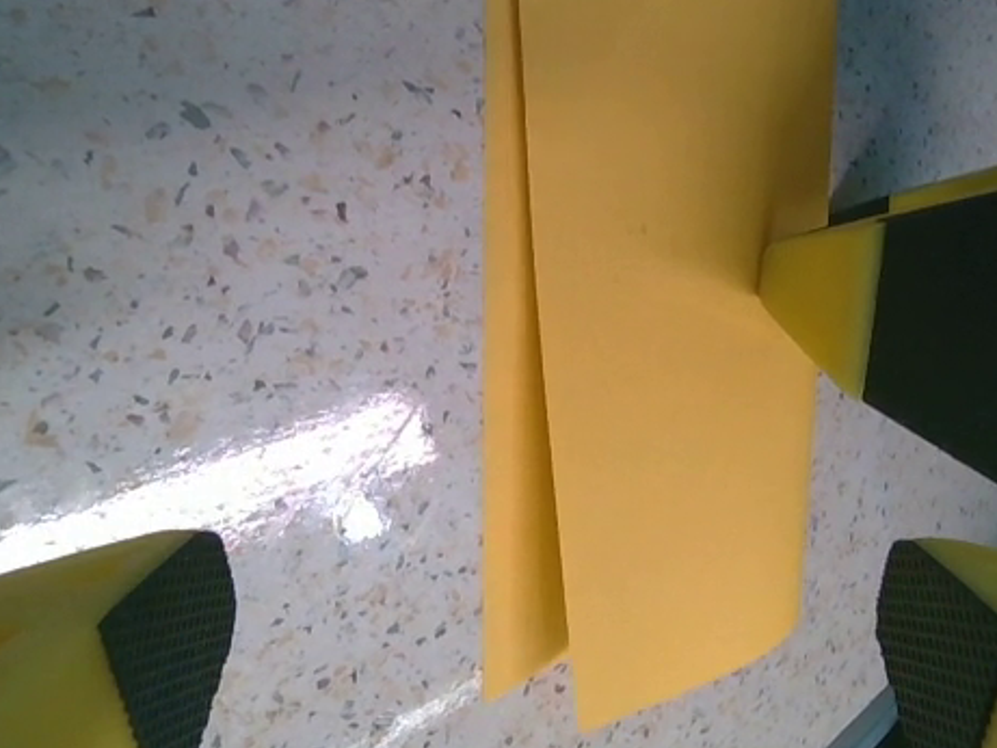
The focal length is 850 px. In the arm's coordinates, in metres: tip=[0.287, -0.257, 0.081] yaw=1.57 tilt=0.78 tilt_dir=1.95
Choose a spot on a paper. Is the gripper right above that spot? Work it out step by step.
Paper: at (660, 65)
Going straight down, the gripper lands at: (277, 399)
Gap right in the picture ≈ 0.089 m
Gap up in the picture ≈ 0.057 m
Picture right, in the arm's axes = (cos(yaw), sin(yaw)) = (cos(1.57), sin(1.57)) = (0.001, 1.000)
Picture up, in the arm's axes = (-sin(yaw), cos(yaw)) = (-1.000, 0.001)
Move = gap right × picture right + gap up × picture up = 0.089 × (0.001, 1.000) + 0.057 × (-1.000, 0.001) = (-0.057, 0.089) m
Goal = tip + move = (0.287, -0.257) + (-0.057, 0.089) = (0.230, -0.168) m
Length of the move = √((-0.057)² + 0.089²) = 0.106 m
Lined up (within 0.02 m)? 0.106 ≥ 0.02, so no
